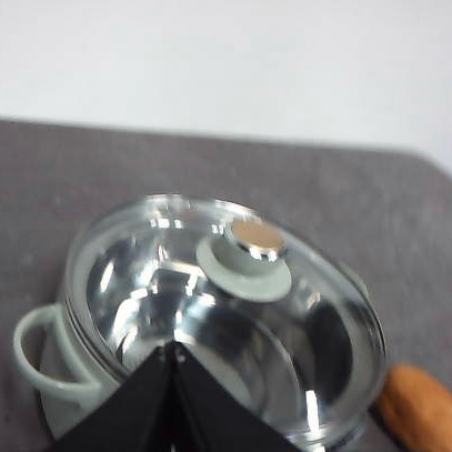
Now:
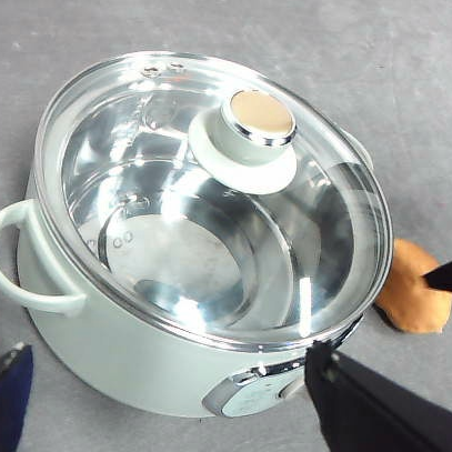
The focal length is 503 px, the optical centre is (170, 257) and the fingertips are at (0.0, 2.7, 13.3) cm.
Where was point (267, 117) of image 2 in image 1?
[262, 237]
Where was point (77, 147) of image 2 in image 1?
[102, 268]
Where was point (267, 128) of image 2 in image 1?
[262, 245]
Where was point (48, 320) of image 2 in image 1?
[62, 414]
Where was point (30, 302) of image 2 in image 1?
[50, 388]
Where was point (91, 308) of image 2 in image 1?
[104, 396]
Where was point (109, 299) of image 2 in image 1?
[121, 385]
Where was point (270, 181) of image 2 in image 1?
[269, 290]
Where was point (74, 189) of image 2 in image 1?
[97, 304]
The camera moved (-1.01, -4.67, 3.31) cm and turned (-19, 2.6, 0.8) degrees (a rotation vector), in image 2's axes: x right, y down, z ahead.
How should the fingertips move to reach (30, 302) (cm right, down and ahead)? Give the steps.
Same point in image 1: (50, 388)
Lens distortion: small
Without the rotation = (50, 388) rotated by (19, -2.6, -0.8) degrees = (30, 221)
Disparity in y = 221 - 302 = -81 px
Pixels from centre = 221 - 257 = -36 px
Depth = (focal length * move down - pixels from centre * move ahead) / disparity = (503 * (-4.67) - (-36) * 3.31) / (-81) = (-2349.01 - (-119.16)) / (-81) = -2229.85 / (-81) = 27.5 cm
Right of the camera = (x - centre x) * depth / focal length = (30 - 170) * 27.5 / 503 = -7.7 cm
Down from the camera = (y - centre y) * depth / focal length = (302 - 257) * 27.5 / 503 = 2.5 cm
From the fingertips = (right, down, depth) - fingertips = (-7.7, 2.5, 27.5) - (0.0, 2.7, 13.3) = (-7.7, -0.2, 14.2) cm
Between the fingers? no
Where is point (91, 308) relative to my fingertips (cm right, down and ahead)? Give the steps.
Same point in image 1: (104, 396)
Lens distortion: small
Without the rotation = (104, 396) rotated by (19, -2.6, -0.8) degrees = (84, 227)
Disparity in y = 227 - 308 = -81 px
Pixels from centre = 227 - 257 = -30 px
Depth = (focal length * move down - pixels from centre * move ahead) / disparity = (503 * (-4.67) - (-30) * 3.31) / (-81) = (-2349.01 - (-99.3)) / (-81) = -2249.71 / (-81) = 27.8 cm
Right of the camera = (x - centre x) * depth / focal length = (91 - 170) * 27.8 / 503 = -4.4 cm
Down from the camera = (y - centre y) * depth / focal length = (308 - 257) * 27.8 / 503 = 2.8 cm
From the fingertips = (right, down, depth) - fingertips = (-4.4, 2.8, 27.8) - (0.0, 2.7, 13.3) = (-4.4, 0.1, 14.5) cm
Between the fingers? no
